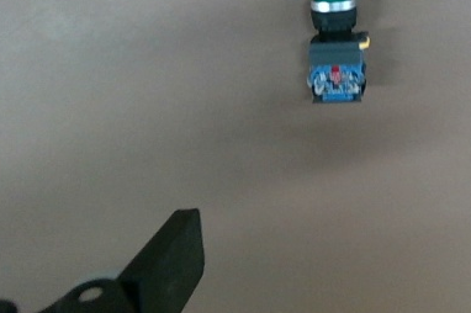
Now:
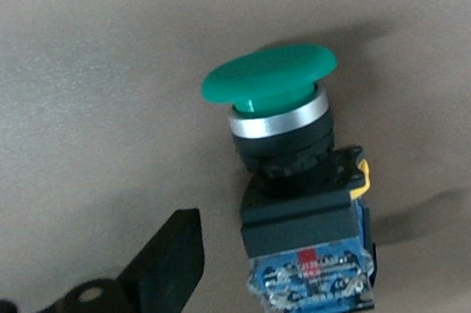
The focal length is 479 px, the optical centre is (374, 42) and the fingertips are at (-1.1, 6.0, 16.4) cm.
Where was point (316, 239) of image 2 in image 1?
[340, 62]
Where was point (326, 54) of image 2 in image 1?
out of view
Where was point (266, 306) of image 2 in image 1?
[313, 92]
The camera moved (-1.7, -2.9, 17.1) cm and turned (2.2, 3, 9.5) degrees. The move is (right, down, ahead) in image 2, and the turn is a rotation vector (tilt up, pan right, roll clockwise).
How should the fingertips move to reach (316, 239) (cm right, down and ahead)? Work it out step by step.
Match in image 1: (340, 62)
Lens distortion: small
Corrected for the turn = (340, 62) rotated by (-2.2, -3, -9.5) degrees = (320, 88)
Shift in y = 88 - 239 = -151 px
Pixels from centre = 88 - 42 = 46 px
Depth = (focal length * move down - pixels from centre * move ahead) / shift = (479 * (-2.9) - 46 * 17.1) / (-151) = (-1389.1 - 786.6) / (-151) = -2175.7 / (-151) = 14.4 cm
Right of the camera = (x - centre x) * depth / focal length = (316 - 374) * 14.4 / 479 = -1.7 cm
Down from the camera = (y - centre y) * depth / focal length = (239 - 42) * 14.4 / 479 = 5.9 cm
From the fingertips = (right, down, depth) - fingertips = (-1.7, 5.9, 14.4) - (-1.1, 6.0, 16.4) = (-0.6, -0.1, -2.0) cm
Is that point where the fingertips would close? yes
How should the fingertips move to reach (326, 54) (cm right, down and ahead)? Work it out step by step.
Match in image 1: out of view, so can't triangulate
Depth by eye ≈ 14.6 cm
Right of the camera = (x - centre x) * depth / focal length = (326 - 374) * 14.6 / 479 = -1.5 cm
Down from the camera = (y - centre y) * depth / focal length = (54 - 42) * 14.6 / 479 = 0.4 cm
From the fingertips = (right, down, depth) - fingertips = (-1.5, 0.4, 14.6) - (-1.1, 6.0, 16.4) = (-0.4, -5.6, -1.8) cm
Is that point where the fingertips would close? no
